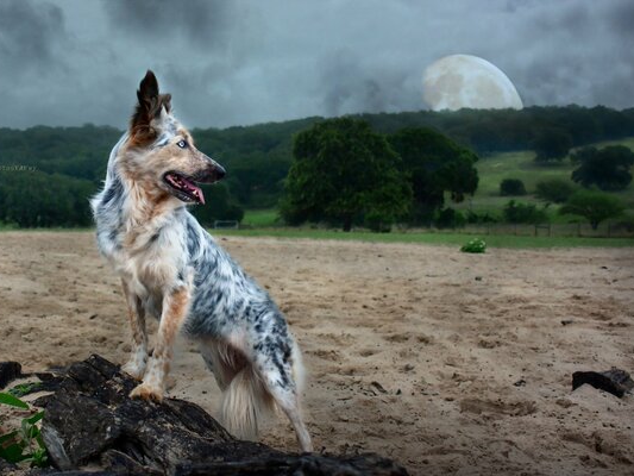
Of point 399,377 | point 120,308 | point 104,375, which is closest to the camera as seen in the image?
point 104,375

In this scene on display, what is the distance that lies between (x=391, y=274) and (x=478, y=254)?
18.0 feet

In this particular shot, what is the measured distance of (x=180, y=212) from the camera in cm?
423

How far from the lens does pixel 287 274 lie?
13.3 metres

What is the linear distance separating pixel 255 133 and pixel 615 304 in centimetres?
5420

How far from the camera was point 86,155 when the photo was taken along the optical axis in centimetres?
3055

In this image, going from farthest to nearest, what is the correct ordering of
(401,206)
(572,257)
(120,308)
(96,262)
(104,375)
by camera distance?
(401,206) → (572,257) → (96,262) → (120,308) → (104,375)

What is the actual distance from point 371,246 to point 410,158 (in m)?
28.2

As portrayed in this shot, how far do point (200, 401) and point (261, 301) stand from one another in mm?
1660

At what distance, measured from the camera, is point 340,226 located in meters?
40.4

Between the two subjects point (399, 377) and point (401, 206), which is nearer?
point (399, 377)

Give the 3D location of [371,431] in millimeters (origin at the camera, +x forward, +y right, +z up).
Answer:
(5269, 428, -1514)

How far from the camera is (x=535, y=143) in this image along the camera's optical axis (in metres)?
51.8

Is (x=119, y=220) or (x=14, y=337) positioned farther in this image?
(x=14, y=337)

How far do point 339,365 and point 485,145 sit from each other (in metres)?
53.8

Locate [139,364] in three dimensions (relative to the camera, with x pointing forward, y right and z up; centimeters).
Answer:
(415, -110, -79)

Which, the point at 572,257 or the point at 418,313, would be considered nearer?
the point at 418,313

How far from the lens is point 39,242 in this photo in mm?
19620

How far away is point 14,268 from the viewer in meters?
12.0

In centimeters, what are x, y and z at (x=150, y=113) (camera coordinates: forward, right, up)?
(398, -99, 74)

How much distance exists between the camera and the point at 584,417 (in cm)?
562

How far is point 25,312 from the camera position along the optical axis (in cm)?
839

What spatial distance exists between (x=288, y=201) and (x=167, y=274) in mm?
35856
